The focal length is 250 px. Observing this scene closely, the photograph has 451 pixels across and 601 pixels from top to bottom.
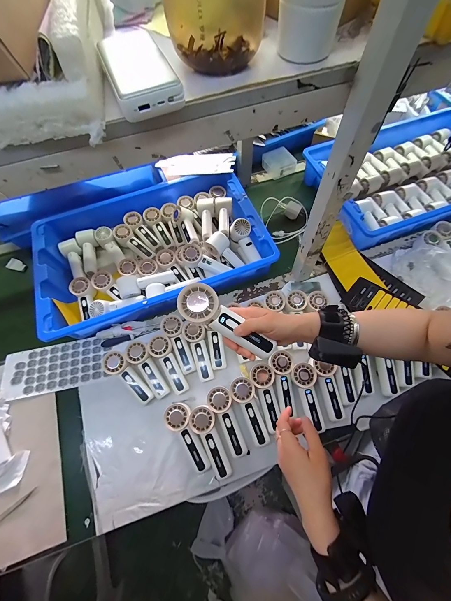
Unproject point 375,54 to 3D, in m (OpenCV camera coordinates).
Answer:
(0.178, -0.291, 0.297)

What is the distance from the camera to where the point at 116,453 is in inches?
23.07

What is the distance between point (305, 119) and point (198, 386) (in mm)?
587

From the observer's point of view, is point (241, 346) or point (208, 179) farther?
point (208, 179)

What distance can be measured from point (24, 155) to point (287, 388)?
24.31 inches

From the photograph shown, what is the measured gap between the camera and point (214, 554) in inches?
41.11

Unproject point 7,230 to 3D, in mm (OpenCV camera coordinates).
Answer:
(-739, -235, 874)

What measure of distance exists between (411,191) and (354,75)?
2.484 ft

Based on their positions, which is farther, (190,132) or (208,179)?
(208,179)

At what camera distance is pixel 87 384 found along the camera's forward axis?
26.18 inches

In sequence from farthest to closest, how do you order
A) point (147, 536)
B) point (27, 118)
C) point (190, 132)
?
point (147, 536) → point (190, 132) → point (27, 118)

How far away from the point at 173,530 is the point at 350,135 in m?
1.551

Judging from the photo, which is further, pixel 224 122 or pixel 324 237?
pixel 324 237

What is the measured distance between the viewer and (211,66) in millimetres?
313

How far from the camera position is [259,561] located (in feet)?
3.013

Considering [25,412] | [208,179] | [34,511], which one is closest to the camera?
[34,511]

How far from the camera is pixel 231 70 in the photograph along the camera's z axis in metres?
0.324

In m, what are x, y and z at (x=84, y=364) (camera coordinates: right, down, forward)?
(-0.383, 0.176, 0.690)

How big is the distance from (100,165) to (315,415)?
63.3cm

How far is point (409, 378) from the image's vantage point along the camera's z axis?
2.032 ft

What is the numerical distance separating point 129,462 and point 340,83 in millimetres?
798

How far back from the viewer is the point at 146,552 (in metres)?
1.082

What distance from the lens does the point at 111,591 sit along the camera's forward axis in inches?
39.66
